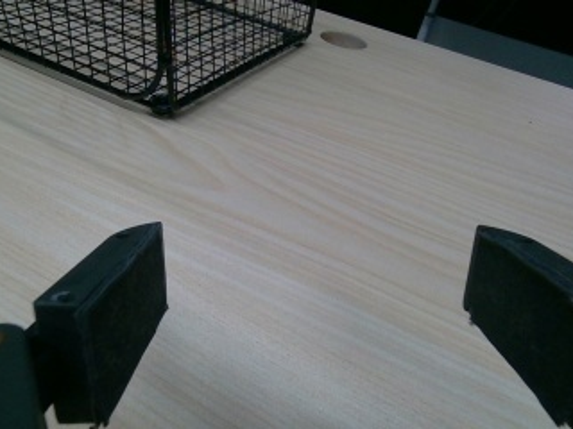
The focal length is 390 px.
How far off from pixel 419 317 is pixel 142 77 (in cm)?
21.8

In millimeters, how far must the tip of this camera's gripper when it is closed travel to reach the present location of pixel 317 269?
53

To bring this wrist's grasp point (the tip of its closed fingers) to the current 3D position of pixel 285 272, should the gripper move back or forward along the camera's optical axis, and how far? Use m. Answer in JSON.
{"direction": "forward", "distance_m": 0.046}

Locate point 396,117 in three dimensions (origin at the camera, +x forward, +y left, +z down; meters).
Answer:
(0.285, -0.080, -0.071)

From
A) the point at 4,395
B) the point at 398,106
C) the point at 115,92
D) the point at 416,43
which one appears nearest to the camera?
the point at 4,395

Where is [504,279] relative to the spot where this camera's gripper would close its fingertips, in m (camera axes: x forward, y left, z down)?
(-0.034, -0.037, 0.007)

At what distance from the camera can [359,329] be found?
0.14m

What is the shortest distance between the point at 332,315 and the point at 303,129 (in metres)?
0.14

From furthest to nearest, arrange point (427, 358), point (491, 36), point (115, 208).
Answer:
point (491, 36), point (115, 208), point (427, 358)

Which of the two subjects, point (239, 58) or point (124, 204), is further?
point (239, 58)

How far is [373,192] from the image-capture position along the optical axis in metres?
0.21

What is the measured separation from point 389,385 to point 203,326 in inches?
2.58

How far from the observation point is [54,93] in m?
0.23

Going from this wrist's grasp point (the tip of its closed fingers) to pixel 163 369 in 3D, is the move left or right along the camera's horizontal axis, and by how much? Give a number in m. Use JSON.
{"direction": "left", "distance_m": 0.044}

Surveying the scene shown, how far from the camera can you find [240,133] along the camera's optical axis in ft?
0.76

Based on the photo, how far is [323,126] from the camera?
256 millimetres

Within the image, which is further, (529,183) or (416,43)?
(416,43)

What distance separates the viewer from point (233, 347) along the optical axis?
0.13m

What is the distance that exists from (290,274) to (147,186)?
81 millimetres

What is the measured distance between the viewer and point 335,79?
1.050ft

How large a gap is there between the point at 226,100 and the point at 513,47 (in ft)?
6.23

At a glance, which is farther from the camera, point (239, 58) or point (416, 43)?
point (416, 43)

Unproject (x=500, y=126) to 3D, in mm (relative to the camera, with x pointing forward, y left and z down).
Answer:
(304, -166, -69)

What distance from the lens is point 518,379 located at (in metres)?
0.14

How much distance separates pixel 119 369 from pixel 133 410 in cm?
5.6

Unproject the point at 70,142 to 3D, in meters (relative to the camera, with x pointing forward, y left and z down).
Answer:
(0.199, 0.112, -0.038)

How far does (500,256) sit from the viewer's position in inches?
3.11
